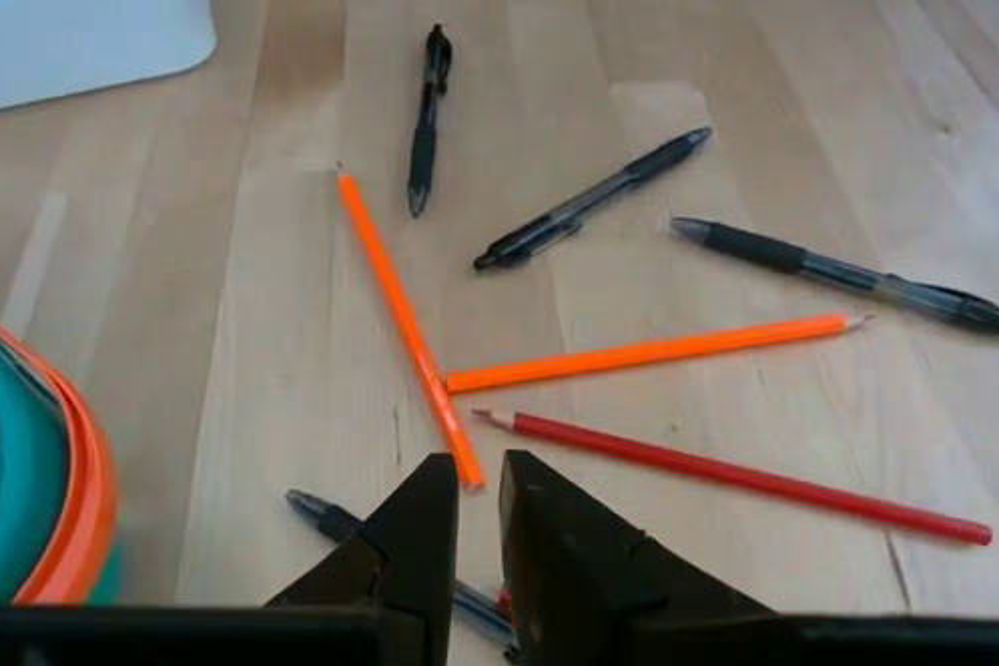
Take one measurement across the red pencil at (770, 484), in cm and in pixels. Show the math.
Physical span: about 17.5 cm
Edge pixels: (473, 412), (992, 538)
Span in pixels = sqrt((992 - 473)^2 + (538 - 412)^2) = 534 px
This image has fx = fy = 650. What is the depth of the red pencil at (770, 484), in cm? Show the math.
Distance from the camera = focal length * physical span / span in pixels = 650 * 17.5 / 534 = 21.3 cm
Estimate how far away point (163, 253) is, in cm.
28.7
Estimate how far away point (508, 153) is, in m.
0.315
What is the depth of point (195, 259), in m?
0.285
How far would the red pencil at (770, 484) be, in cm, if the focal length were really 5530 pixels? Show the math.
Distance from the camera = focal length * physical span / span in pixels = 5530 * 17.5 / 534 = 181.2 cm
